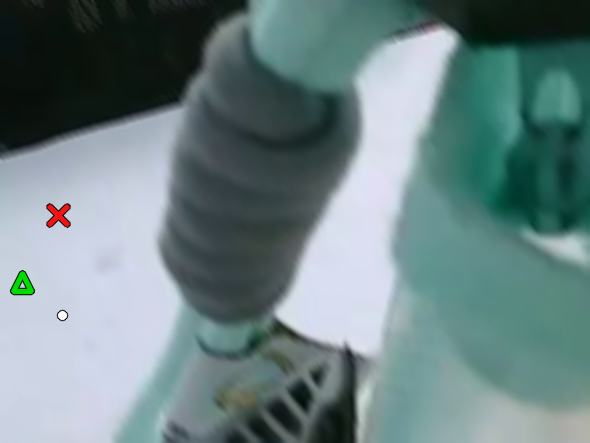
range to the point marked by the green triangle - 403mm
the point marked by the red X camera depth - 440mm
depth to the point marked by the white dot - 381mm
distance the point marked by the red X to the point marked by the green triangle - 48mm
